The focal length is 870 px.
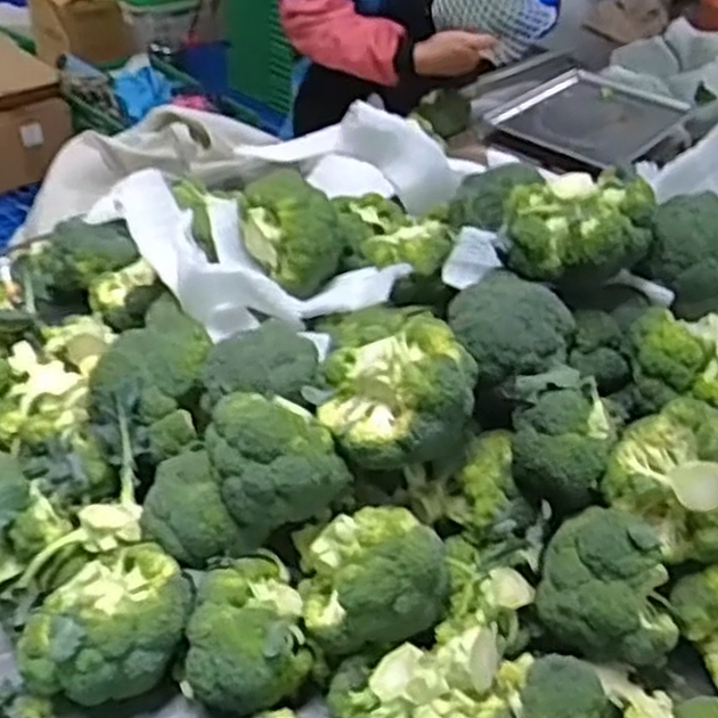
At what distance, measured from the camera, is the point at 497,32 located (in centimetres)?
154.8

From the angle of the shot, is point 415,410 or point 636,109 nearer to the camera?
point 415,410

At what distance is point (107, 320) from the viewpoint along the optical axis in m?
1.102

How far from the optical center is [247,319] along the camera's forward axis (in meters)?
0.974

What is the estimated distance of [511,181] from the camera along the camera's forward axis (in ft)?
3.060

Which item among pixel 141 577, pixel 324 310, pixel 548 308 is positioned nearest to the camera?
pixel 141 577

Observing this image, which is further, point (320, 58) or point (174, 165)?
point (174, 165)

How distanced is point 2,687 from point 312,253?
498 millimetres

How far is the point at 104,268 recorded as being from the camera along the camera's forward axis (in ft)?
3.735

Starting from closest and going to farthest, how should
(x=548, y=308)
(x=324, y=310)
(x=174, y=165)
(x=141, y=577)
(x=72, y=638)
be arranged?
1. (x=72, y=638)
2. (x=141, y=577)
3. (x=548, y=308)
4. (x=324, y=310)
5. (x=174, y=165)

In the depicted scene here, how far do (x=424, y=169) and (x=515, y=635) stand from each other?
54.8 centimetres

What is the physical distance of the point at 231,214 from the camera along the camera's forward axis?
1.015m

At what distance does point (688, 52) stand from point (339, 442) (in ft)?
5.492

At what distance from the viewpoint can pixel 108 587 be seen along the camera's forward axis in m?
0.712

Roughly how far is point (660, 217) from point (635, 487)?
30.7 cm

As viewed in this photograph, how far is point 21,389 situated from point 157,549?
30.9 centimetres

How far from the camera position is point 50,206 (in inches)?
69.20

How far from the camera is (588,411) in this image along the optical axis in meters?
0.765

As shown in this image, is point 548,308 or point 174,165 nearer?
point 548,308

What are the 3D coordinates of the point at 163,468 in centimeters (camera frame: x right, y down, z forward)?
(-17.6, 10.0, 79.5)

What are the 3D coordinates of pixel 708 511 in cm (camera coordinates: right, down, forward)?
(29.2, 12.7, 71.4)

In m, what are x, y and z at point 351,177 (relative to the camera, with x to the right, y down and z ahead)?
(-0.011, -0.295, 1.437)

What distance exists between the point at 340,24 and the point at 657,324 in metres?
0.971
